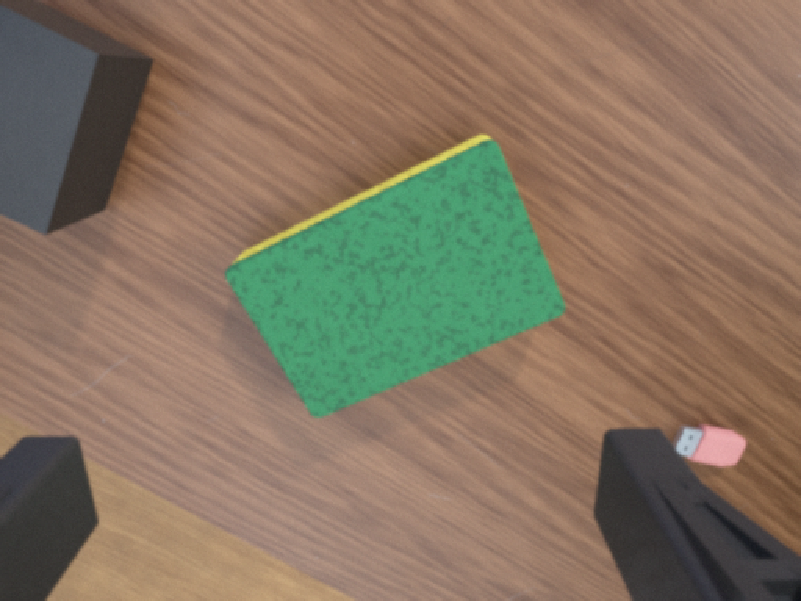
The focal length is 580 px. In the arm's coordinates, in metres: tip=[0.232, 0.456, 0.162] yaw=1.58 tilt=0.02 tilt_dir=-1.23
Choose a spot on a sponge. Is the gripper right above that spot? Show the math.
Sponge: at (399, 279)
Spot straight below the gripper: (380, 260)
Gap right in the image ≈ 0.007 m
Gap up in the image ≈ -0.007 m
Image right, in the arm's axes = (cos(yaw), sin(yaw)) = (cos(1.58), sin(1.58)) = (-0.009, 1.000)
Image up, in the arm's axes = (-sin(yaw), cos(yaw)) = (-1.000, -0.009)
Move = gap right × image right + gap up × image up = 0.007 × (-0.009, 1.000) + (-0.007) × (-1.000, -0.009) = (0.007, 0.007) m
Goal = tip + move = (0.232, 0.456) + (0.007, 0.007) = (0.239, 0.463) m
Length of the move = √(0.007² + 0.007²) = 0.010 m
Lined up (within 0.02 m)? 0.010 < 0.02, so yes
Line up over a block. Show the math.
Block: at (61, 115)
Spot straight below the gripper: (380, 260)
Gap right in the image ≈ -0.101 m
Gap up in the image ≈ 0.055 m
Image right, in the arm's axes = (cos(yaw), sin(yaw)) = (cos(1.58), sin(1.58)) = (-0.009, 1.000)
Image up, in the arm's axes = (-sin(yaw), cos(yaw)) = (-1.000, -0.009)
Move = gap right × image right + gap up × image up = -0.101 × (-0.009, 1.000) + 0.055 × (-1.000, -0.009) = (-0.054, -0.101) m
Goal = tip + move = (0.232, 0.456) + (-0.054, -0.101) = (0.178, 0.355) m
Length of the move = √((-0.054)² + (-0.101)²) = 0.115 m
Lined up already (within 0.02 m)? 0.115 ≥ 0.02, so no
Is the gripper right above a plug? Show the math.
Plug: at (709, 445)
Spot straight below the gripper: (380, 260)
Gap right in the image ≈ 0.150 m
Gap up in the image ≈ -0.095 m
Image right, in the arm's axes = (cos(yaw), sin(yaw)) = (cos(1.58), sin(1.58)) = (-0.009, 1.000)
Image up, in the arm's axes = (-sin(yaw), cos(yaw)) = (-1.000, -0.009)
Move = gap right × image right + gap up × image up = 0.150 × (-0.009, 1.000) + (-0.095) × (-1.000, -0.009) = (0.094, 0.151) m
Goal = tip + move = (0.232, 0.456) + (0.094, 0.151) = (0.326, 0.607) m
Length of the move = √(0.094² + 0.151²) = 0.178 m
Lined up (within 0.02 m)? 0.178 ≥ 0.02, so no
